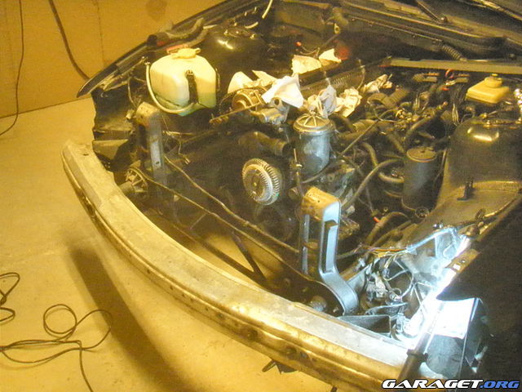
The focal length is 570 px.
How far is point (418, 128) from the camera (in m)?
2.020
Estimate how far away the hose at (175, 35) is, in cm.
238.0
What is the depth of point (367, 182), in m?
1.870
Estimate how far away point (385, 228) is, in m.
1.865
